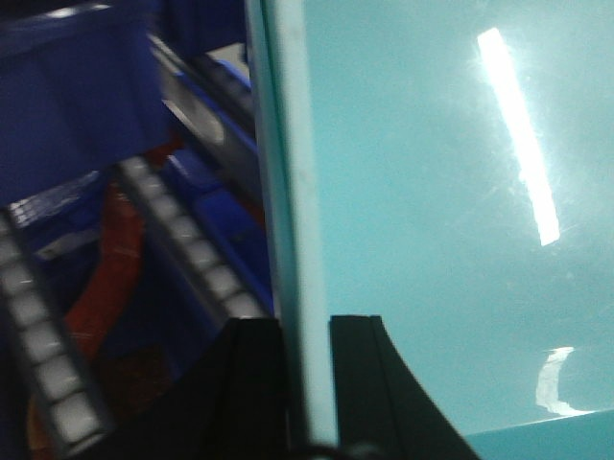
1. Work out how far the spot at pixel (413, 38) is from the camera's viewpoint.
approximately 0.185 m
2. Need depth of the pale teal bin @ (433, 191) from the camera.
approximately 0.188 m
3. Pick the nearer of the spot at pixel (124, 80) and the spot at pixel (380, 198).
the spot at pixel (380, 198)
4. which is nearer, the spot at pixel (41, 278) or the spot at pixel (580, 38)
the spot at pixel (580, 38)
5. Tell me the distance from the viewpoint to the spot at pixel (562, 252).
approximately 0.194 m
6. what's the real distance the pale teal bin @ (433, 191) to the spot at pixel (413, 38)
approximately 0.060 m
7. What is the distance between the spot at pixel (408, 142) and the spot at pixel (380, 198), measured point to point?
approximately 0.025 m
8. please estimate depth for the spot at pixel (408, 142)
approximately 0.187 m
